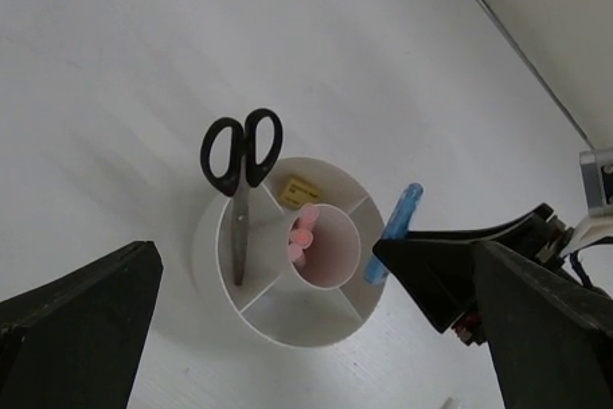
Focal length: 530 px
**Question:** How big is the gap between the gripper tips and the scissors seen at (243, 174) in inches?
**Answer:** 9.2

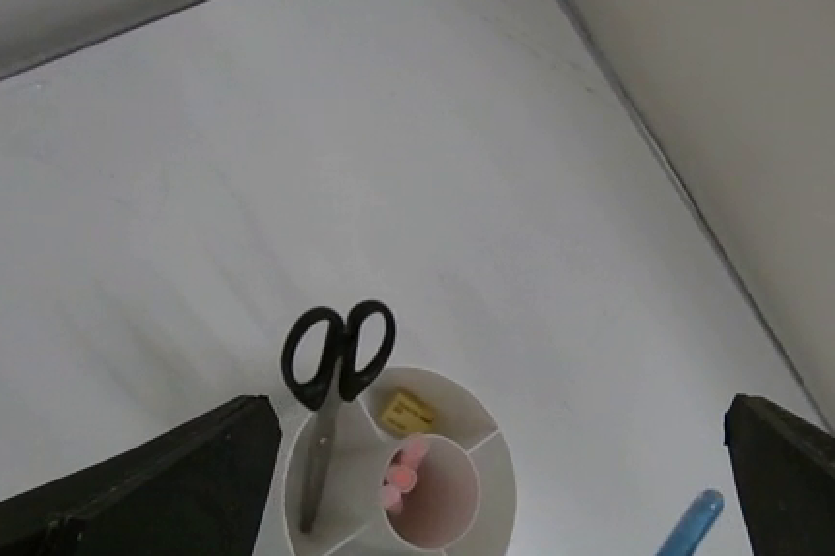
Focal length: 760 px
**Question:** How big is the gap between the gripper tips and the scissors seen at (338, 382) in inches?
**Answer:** 10.7

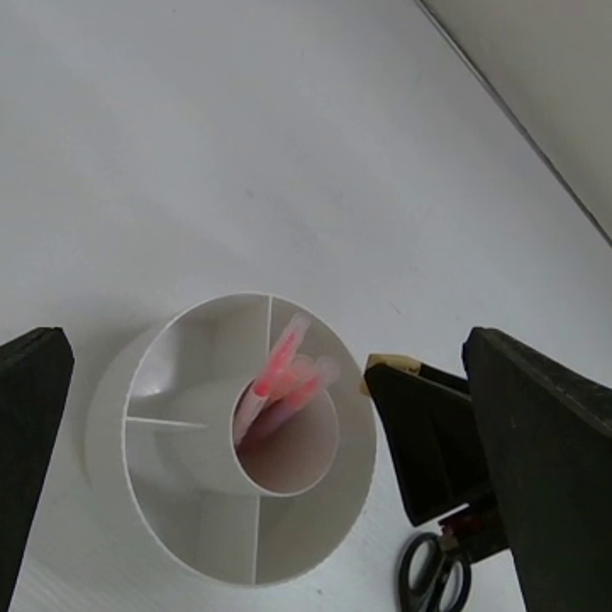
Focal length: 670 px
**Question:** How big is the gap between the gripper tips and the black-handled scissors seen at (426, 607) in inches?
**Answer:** 16.2

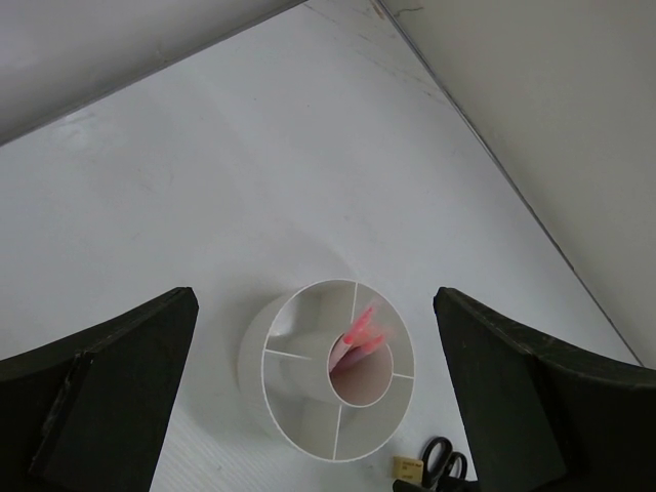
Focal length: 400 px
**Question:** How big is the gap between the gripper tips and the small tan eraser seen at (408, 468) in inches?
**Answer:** 14.6

